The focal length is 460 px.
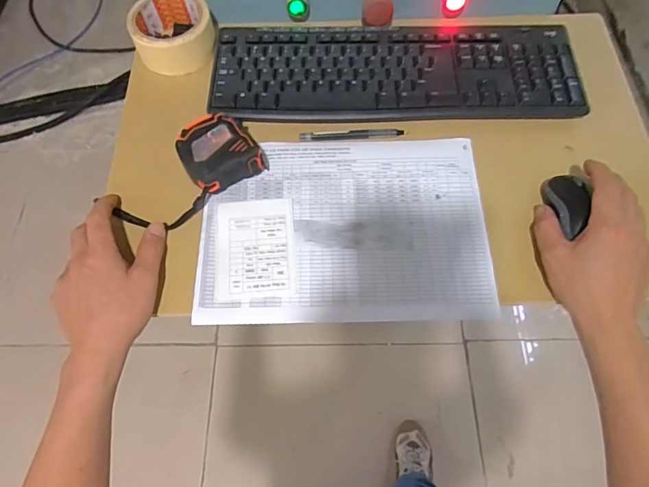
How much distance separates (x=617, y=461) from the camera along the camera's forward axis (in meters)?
0.372

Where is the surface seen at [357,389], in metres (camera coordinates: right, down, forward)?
(0.099, 0.445, 1.403)

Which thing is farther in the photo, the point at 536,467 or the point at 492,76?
the point at 536,467

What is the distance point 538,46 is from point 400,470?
1.104m

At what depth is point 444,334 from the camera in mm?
1475

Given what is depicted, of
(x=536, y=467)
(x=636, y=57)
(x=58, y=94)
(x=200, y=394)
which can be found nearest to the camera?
(x=536, y=467)

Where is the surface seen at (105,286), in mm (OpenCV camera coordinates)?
(-193, 38, 405)

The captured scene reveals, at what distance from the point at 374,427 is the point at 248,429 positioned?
1.231 ft

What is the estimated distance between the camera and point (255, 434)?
137.9cm

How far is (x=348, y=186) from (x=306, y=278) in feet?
0.372

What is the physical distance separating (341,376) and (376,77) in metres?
1.075

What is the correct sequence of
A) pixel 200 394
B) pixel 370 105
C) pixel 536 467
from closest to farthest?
1. pixel 370 105
2. pixel 536 467
3. pixel 200 394

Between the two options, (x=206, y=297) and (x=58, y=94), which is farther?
(x=58, y=94)

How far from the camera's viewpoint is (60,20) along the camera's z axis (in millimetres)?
2053

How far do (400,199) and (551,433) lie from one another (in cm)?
110.8

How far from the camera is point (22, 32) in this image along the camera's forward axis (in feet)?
6.712

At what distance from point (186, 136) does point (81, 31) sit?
6.460 feet

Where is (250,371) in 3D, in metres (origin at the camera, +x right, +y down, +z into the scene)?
(-0.231, 0.401, 1.448)

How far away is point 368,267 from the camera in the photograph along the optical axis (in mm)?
460

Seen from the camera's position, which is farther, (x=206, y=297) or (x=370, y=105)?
(x=370, y=105)

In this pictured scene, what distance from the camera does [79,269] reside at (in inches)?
16.49

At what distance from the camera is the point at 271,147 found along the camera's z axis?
520 mm

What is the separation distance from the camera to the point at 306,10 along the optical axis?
0.584 m
